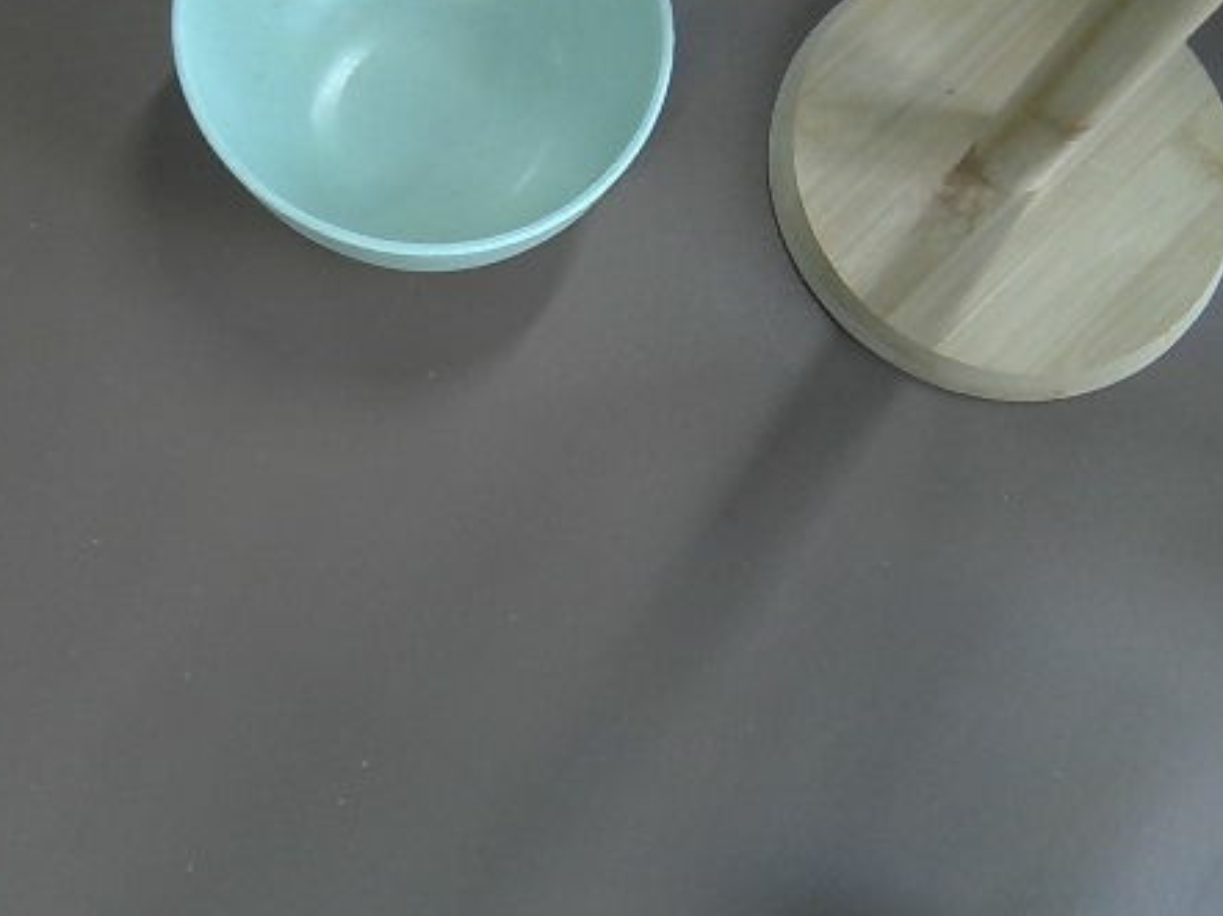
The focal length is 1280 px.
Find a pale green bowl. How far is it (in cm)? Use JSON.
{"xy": [424, 40], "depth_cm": 39.3}
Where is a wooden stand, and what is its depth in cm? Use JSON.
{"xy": [1003, 145], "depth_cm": 38.0}
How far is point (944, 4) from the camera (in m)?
0.41
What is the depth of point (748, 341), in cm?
39.2
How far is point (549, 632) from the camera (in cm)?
36.9
